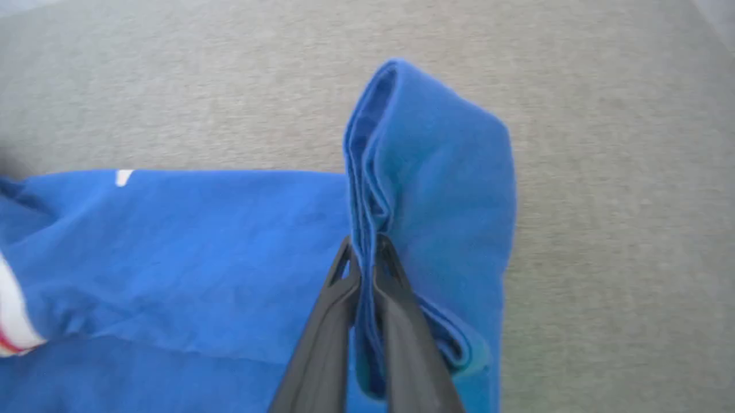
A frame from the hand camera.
| depth offset the surface at x=307, y=76 relative to the surface at x=311, y=208 | 5 centimetres |
| the surface at x=142, y=24/the surface at x=570, y=128 farther from lens | the surface at x=142, y=24 |
| depth at the surface at x=73, y=253 | 14 centimetres |
| the surface at x=237, y=347 depth estimate | 13 centimetres |
| the surface at x=325, y=241 depth estimate | 13 centimetres |
